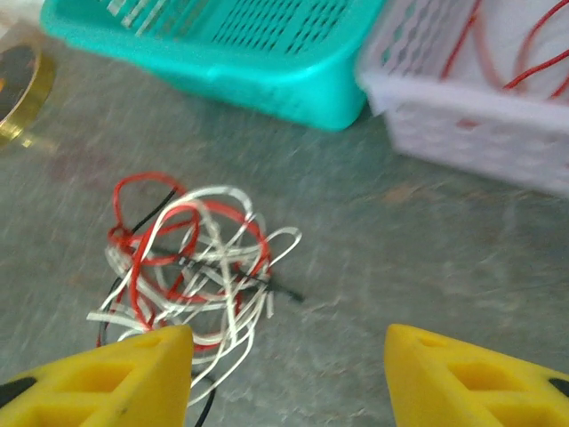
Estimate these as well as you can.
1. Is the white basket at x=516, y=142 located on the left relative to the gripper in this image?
No.
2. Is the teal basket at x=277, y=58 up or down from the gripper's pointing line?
Up.
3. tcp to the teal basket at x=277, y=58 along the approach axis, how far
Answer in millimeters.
About 91 millimeters.
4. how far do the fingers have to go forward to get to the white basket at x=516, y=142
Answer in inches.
About 3.2 inches.
